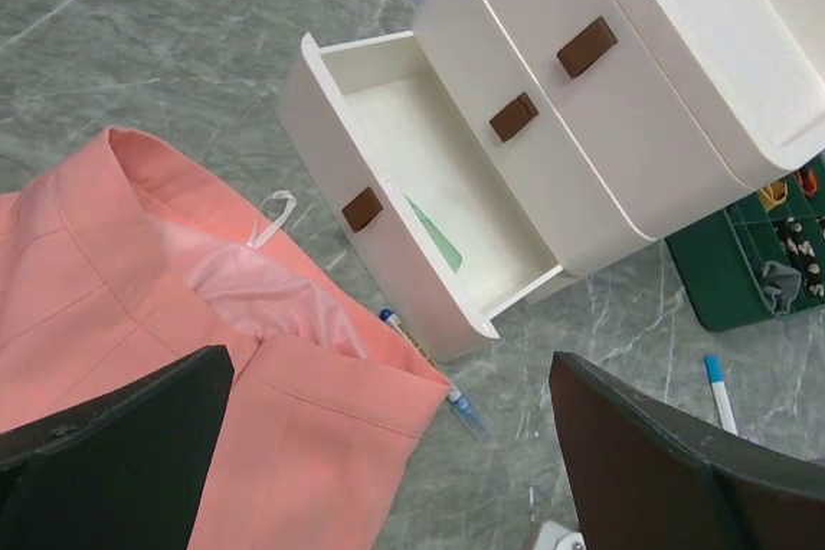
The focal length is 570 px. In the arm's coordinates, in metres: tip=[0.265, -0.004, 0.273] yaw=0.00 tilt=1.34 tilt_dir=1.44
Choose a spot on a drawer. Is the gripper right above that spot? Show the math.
Drawer: pixel (622, 110)
Where the gripper would land: (227, 463)
Error right in the picture ≈ 0.194 m
Error up in the picture ≈ 0.222 m
Picture right, in the arm's axes = (cos(yaw), sin(yaw)) = (cos(0.00), sin(0.00)) = (1.000, 0.000)
Picture up, in the arm's axes = (-sin(yaw), cos(yaw)) = (0.000, 1.000)
Move = error right × picture right + error up × picture up = 0.194 × (1.000, 0.000) + 0.222 × (0.000, 1.000) = (0.194, 0.222) m
New position = tip + move = (0.265, -0.004) + (0.194, 0.222) = (0.459, 0.218) m
Length of the move = √(0.194² + 0.222²) = 0.295 m
Lined up (within 0.02 m)? 0.295 ≥ 0.02, so no
